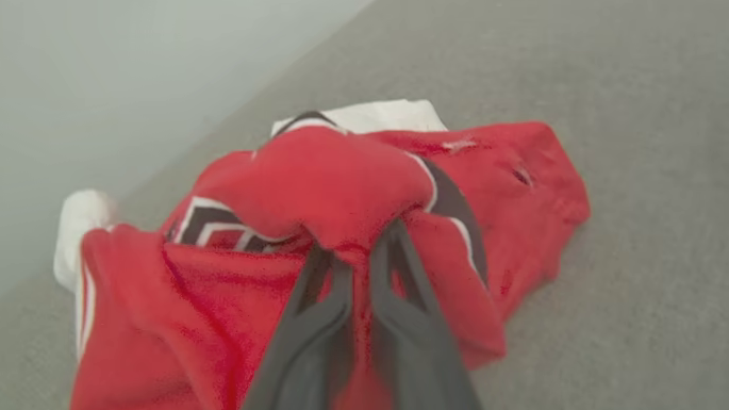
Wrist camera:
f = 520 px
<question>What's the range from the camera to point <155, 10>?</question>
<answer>18.8 inches</answer>
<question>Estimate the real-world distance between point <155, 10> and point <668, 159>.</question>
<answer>17.1 inches</answer>
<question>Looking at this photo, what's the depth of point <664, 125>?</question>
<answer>12.0 inches</answer>
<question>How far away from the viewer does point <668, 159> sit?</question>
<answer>11.1 inches</answer>
